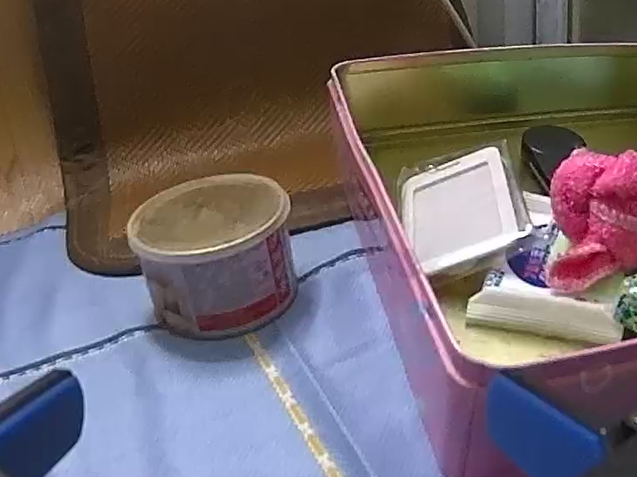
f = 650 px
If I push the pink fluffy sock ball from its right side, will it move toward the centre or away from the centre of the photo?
toward the centre

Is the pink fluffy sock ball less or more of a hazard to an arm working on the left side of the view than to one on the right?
less

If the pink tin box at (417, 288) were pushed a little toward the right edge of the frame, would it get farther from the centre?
yes

